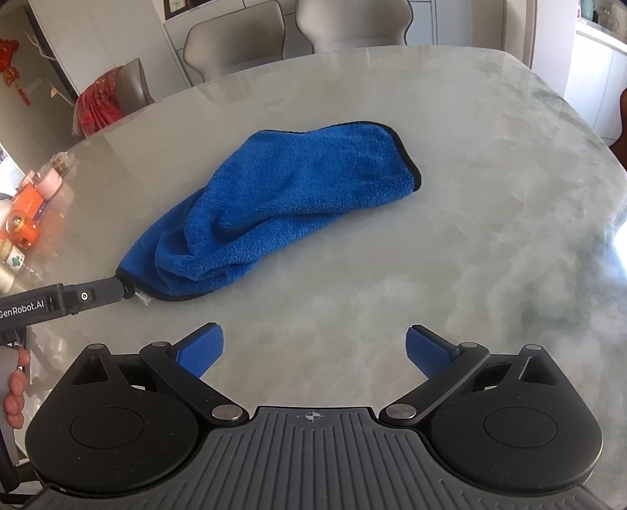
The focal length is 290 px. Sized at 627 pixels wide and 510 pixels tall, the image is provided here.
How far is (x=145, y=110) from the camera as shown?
655 millimetres

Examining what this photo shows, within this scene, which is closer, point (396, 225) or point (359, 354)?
point (359, 354)

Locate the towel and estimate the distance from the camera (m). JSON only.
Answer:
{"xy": [298, 196], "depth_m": 0.280}

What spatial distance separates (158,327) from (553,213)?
43.9 centimetres

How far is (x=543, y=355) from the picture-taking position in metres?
0.070

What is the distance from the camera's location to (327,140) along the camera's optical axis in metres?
0.334

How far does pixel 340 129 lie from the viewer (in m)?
0.350

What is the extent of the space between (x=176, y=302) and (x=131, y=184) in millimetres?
300

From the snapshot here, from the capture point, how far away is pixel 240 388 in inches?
8.63

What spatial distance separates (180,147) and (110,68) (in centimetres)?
139.7

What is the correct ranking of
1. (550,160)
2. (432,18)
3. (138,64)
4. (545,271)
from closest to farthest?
(545,271), (550,160), (138,64), (432,18)

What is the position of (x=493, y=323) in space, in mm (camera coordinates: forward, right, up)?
(203, 144, -52)

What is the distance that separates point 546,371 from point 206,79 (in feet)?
4.554

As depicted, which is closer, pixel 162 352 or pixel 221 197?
pixel 162 352

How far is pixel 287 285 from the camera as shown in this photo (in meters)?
0.262

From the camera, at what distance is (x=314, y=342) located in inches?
9.01

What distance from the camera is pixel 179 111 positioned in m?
0.564

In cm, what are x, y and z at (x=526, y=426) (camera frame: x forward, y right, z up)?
(4.3, 4.5, -3.6)
